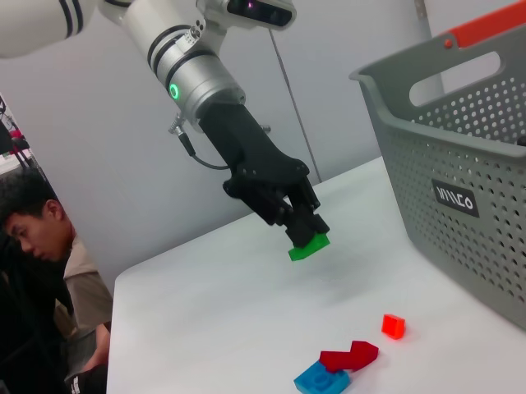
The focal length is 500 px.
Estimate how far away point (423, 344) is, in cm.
40.9
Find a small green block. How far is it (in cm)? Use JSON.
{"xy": [320, 241], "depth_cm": 45.8}
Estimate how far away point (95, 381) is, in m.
1.33
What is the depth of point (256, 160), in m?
0.44
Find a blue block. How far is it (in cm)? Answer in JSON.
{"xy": [315, 381], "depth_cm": 39.5}
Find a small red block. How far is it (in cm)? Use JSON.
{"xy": [393, 327], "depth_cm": 42.3}
